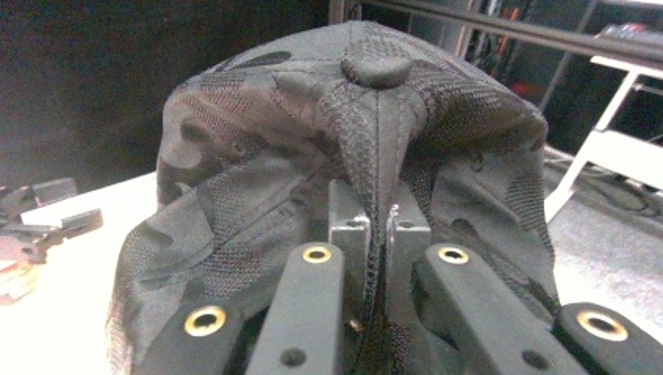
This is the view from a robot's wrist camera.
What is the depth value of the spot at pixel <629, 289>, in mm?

Depth: 1232 mm.

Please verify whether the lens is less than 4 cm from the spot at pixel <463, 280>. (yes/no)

no

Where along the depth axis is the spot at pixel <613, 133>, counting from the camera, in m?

That's 1.38 m.

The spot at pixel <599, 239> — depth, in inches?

The camera is 57 in from the spot at pixel <599, 239>.

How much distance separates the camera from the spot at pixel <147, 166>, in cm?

The spot at pixel <147, 166> sits about 134 cm away.

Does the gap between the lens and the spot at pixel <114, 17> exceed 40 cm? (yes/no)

yes

